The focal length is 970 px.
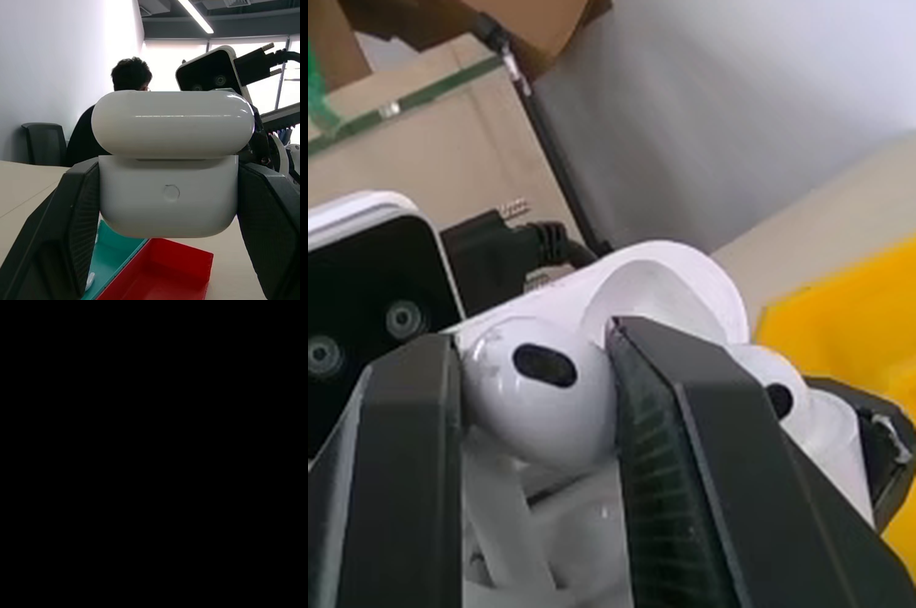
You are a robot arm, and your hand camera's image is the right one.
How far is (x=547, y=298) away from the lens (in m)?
0.119

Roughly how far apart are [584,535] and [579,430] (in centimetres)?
1.6

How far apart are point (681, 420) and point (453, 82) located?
3.280ft

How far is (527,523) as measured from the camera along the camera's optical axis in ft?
0.321

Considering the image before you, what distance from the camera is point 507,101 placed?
3.459 feet

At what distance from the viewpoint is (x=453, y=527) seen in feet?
0.215

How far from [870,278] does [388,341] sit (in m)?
0.308

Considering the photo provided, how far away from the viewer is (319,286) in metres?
0.181

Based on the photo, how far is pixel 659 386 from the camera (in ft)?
0.264

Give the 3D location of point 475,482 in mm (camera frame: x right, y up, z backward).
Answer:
(-14, -18, -96)

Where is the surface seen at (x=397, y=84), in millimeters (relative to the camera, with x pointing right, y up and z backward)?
(-227, 232, -1004)

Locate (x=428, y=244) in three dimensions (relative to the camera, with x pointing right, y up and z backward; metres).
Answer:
(-0.037, 0.012, -0.190)

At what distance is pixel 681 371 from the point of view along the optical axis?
8.2 centimetres

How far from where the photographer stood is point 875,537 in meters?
0.069

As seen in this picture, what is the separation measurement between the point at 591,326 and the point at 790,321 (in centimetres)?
33.9

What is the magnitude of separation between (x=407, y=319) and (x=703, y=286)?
3.24 inches

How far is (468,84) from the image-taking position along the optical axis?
3.396ft
